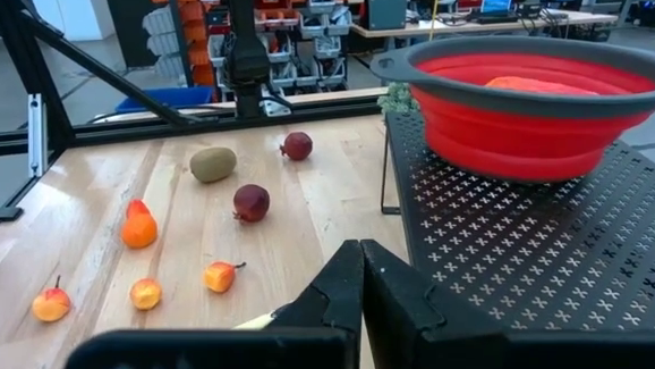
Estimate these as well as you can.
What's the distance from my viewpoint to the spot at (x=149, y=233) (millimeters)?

In camera coordinates, the spot at (x=149, y=233) has a depth of 443 millimetres.

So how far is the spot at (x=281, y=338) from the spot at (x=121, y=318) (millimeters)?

The distance separating the spot at (x=281, y=338) and the spot at (x=121, y=318) is roughly 393 millimetres.

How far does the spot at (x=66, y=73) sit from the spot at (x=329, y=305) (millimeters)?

Between the spot at (x=329, y=305) and the spot at (x=66, y=73), the distance is 4963 millimetres.

